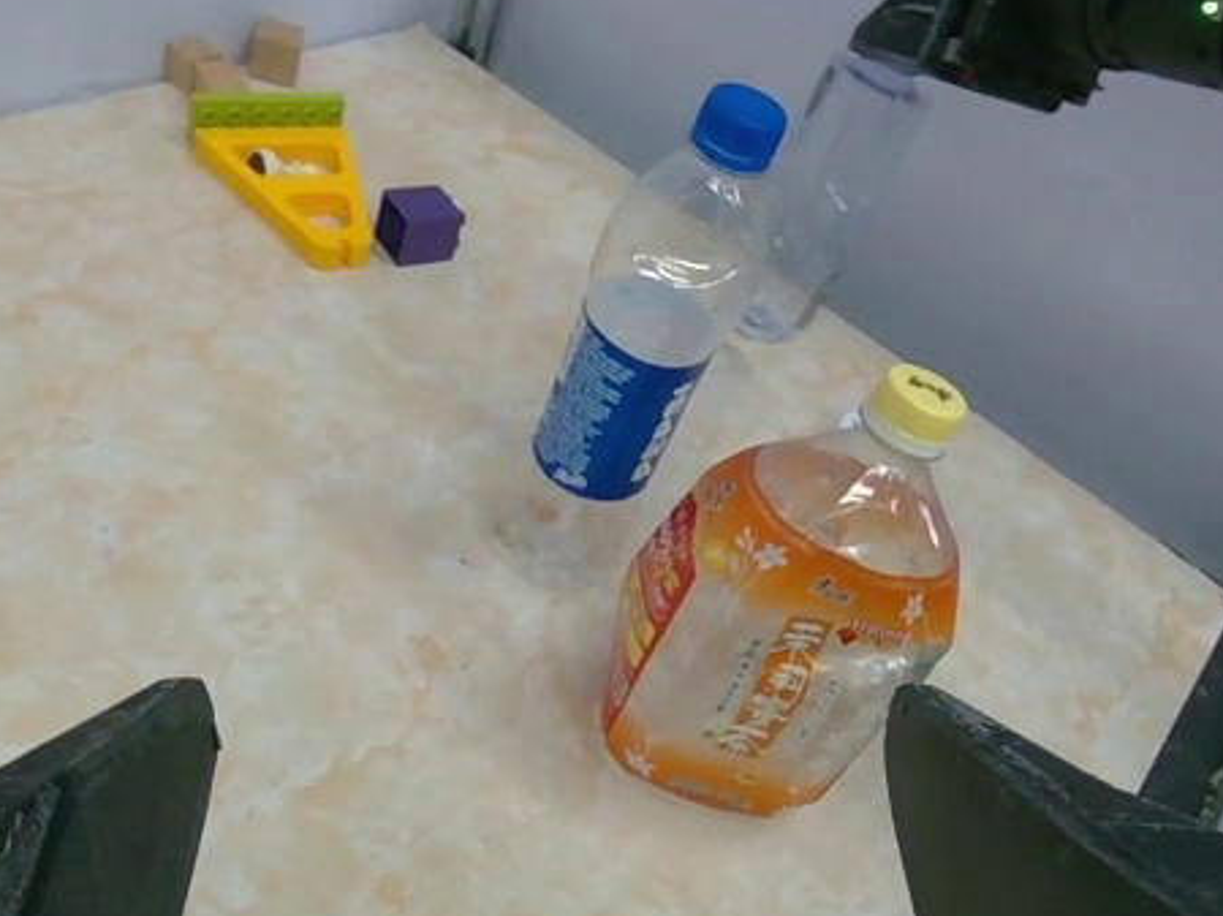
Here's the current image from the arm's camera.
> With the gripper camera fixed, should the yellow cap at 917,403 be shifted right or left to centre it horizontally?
Left.
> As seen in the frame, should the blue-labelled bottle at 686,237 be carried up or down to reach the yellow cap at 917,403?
Down.
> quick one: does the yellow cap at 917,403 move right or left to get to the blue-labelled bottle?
Left.
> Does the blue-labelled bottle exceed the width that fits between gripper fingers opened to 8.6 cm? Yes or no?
No.
